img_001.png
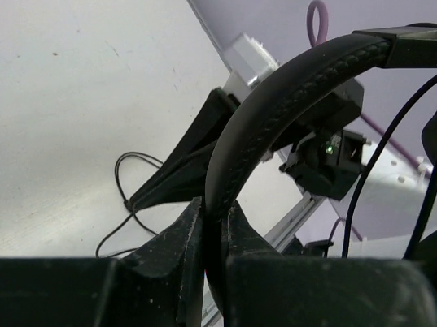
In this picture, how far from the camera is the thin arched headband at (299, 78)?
Roughly 3.9 inches from the viewpoint.
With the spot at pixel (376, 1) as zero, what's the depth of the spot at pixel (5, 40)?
-4.6 inches, approximately.
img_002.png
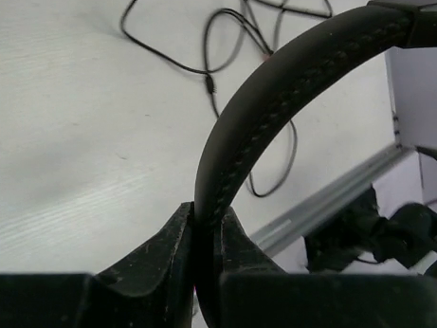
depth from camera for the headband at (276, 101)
Estimated at 3.8 inches.
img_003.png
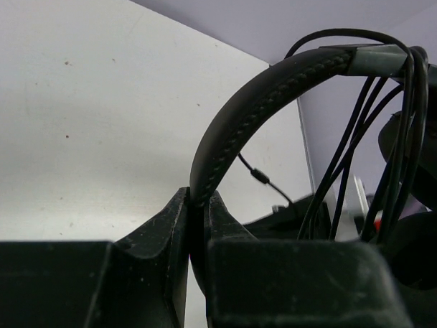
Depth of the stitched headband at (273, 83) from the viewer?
4.1 inches from the camera.
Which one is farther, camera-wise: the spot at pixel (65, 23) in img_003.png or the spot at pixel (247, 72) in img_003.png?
Farther: the spot at pixel (247, 72) in img_003.png
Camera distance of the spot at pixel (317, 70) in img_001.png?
Approximately 3.9 inches.
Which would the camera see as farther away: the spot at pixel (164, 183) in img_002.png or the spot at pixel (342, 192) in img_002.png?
The spot at pixel (342, 192) in img_002.png sits farther back.
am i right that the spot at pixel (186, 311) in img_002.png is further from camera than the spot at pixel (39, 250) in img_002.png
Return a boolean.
False
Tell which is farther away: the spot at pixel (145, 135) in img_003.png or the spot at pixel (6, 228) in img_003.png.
The spot at pixel (145, 135) in img_003.png is farther.
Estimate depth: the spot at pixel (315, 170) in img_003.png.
Estimated at 35.9 inches.
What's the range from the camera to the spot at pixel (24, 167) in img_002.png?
Around 12.4 inches.
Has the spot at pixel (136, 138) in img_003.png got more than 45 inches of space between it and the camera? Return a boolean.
False
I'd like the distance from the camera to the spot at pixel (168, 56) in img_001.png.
The spot at pixel (168, 56) in img_001.png sits about 27.5 inches away.
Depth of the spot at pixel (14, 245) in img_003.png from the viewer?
Close to 1.3 inches.
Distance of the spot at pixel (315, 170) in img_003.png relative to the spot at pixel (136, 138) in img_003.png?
Best guess: 23.7 inches.
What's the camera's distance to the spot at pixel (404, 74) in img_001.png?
Close to 24.9 inches.
